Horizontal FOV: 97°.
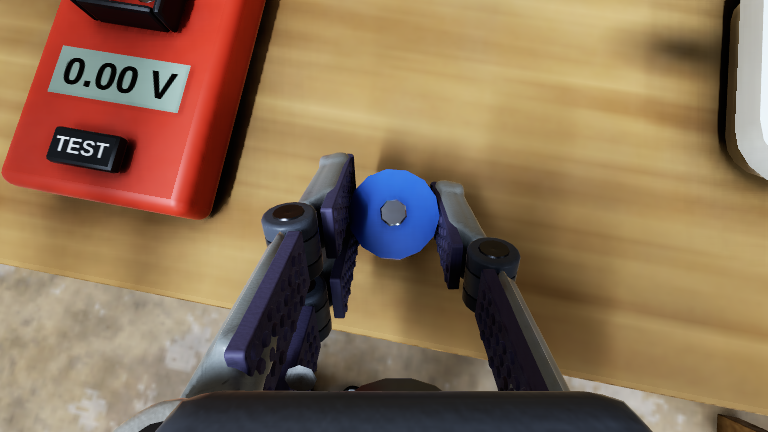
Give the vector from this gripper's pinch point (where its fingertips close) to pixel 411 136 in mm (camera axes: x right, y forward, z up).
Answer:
(12, 63, 48)

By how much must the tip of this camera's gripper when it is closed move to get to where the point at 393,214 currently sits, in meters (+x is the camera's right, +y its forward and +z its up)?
(0.000, -0.013, 0.003)

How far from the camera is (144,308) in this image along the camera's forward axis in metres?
1.078

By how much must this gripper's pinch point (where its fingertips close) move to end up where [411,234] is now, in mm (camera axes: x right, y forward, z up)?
(6, -12, -4)

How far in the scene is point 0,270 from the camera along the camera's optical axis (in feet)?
3.639

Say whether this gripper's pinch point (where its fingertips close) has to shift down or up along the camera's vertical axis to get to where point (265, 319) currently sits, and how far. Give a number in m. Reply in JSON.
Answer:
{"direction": "down", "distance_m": 0.017}

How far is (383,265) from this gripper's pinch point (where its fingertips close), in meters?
0.059

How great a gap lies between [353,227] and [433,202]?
0.099ft

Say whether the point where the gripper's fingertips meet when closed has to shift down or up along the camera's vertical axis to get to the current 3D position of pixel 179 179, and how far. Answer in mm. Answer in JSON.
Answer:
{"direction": "up", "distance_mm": 20}

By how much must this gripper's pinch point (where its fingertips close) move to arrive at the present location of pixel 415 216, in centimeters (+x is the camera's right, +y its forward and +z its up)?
(0.8, -1.1, 0.2)

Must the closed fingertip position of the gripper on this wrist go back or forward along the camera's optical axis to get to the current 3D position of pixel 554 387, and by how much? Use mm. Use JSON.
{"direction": "back", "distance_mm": 71}

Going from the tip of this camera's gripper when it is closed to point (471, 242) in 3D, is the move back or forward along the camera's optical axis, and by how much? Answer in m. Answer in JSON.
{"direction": "back", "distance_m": 0.031}

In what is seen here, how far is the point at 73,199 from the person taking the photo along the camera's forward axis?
0.644 ft

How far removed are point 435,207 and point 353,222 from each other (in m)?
0.030

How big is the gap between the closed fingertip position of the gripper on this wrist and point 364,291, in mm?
66

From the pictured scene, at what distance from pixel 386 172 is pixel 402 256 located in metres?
0.031

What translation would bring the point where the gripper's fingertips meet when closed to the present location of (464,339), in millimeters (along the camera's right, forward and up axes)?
(39, 47, -63)

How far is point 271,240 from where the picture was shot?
3.54 inches

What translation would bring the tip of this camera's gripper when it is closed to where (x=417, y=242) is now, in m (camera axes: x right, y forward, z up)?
(0.008, -0.013, -0.007)

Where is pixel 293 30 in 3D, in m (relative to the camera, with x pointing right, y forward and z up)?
(-0.056, 0.208, 0.114)
